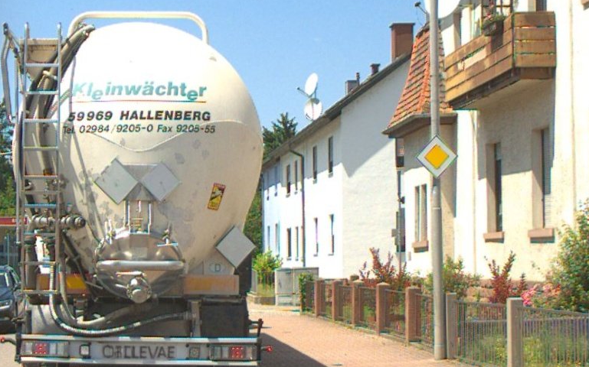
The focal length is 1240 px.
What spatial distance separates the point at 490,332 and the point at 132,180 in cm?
611

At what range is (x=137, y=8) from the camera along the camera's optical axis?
12.3 m

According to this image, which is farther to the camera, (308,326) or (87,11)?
(308,326)

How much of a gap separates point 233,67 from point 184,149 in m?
1.03

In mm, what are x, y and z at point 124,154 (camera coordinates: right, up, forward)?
(-1582, 266, 11483)

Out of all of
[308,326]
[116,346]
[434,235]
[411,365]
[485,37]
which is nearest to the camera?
[116,346]

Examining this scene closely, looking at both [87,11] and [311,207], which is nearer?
[87,11]

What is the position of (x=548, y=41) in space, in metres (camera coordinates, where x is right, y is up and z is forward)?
(4.24, 2.26, 21.61)

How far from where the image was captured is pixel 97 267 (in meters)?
11.7

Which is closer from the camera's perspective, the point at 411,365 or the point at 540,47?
the point at 411,365

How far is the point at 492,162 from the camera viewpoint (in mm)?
25774

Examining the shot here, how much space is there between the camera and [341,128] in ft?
141

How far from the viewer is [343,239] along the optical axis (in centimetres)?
4293

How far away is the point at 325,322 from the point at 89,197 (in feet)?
50.4

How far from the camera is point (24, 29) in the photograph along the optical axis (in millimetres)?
11619

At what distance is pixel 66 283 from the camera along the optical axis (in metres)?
11.6

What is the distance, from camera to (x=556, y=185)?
71.3 feet

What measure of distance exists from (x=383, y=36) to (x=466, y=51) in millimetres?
29647

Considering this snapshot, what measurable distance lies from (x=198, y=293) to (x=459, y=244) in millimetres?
16443

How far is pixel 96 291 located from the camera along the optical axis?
1202cm

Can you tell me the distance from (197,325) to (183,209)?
1.10 metres

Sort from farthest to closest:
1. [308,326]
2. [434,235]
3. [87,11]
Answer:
[434,235]
[308,326]
[87,11]

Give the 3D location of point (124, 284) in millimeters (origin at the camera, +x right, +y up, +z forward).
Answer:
(-1630, -918, 11791)
